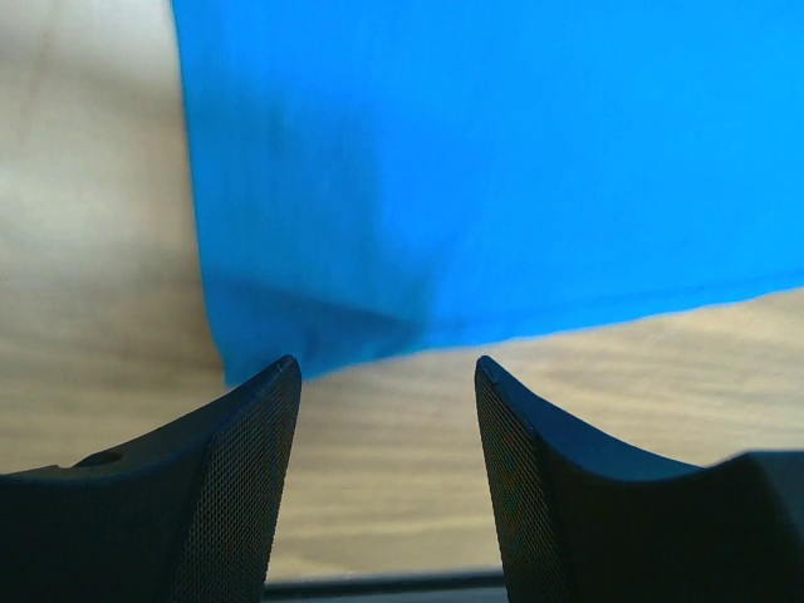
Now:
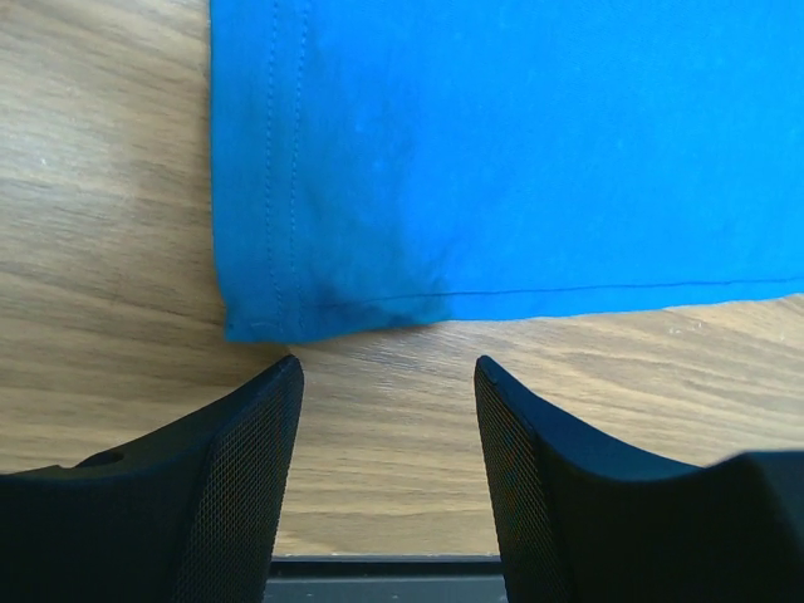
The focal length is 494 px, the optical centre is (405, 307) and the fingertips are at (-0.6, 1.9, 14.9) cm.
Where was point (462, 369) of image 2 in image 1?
[450, 392]
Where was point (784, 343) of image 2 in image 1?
[767, 342]
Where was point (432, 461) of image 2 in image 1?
[430, 480]
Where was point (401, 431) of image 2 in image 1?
[398, 455]
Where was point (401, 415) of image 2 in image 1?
[397, 439]
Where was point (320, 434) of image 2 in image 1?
[324, 461]
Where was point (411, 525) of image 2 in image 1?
[416, 543]
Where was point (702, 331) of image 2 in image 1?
[681, 337]
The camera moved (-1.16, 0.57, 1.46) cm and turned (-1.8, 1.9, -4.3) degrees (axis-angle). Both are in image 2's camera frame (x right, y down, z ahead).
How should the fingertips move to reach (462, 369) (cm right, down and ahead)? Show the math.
In image 1: (450, 392)
Lens distortion: small
Without the rotation = (450, 392) rotated by (1.8, -1.9, 4.3) degrees = (427, 378)
Parallax in x = 427 - 462 = -35 px
Pixels from centre = 427 - 405 = 22 px
Depth = (focal length * move right - pixels from centre * move ahead) / parallax = (494 * (-1.16) - 22 * 1.46) / (-35) = (-573.04 - 32.12) / (-35) = -605.16 / (-35) = 17.3 cm
Right of the camera = (x - centre x) * depth / focal length = (462 - 405) * 17.3 / 494 = 2.0 cm
Down from the camera = (y - centre y) * depth / focal length = (369 - 307) * 17.3 / 494 = 2.2 cm
From the fingertips = (right, down, depth) - fingertips = (2.0, 2.2, 17.3) - (-0.6, 1.9, 14.9) = (2.6, 0.3, 2.4) cm
Between the fingers? no
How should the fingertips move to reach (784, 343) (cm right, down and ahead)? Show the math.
In image 1: (767, 342)
Lens distortion: small
Without the rotation = (767, 342) rotated by (1.8, -1.9, 4.3) degrees = (739, 352)
Parallax in x = 739 - 784 = -45 px
Pixels from centre = 739 - 405 = 334 px
Depth = (focal length * move right - pixels from centre * move ahead) / parallax = (494 * (-1.16) - 334 * 1.46) / (-45) = (-573.04 - 487.64) / (-45) = -1060.68 / (-45) = 23.6 cm
Right of the camera: about 18.4 cm
Down from the camera: about 1.8 cm
From the fingertips = (right, down, depth) - fingertips = (18.4, 1.8, 23.6) - (-0.6, 1.9, 14.9) = (19.0, -0.1, 8.7) cm
Between the fingers? no
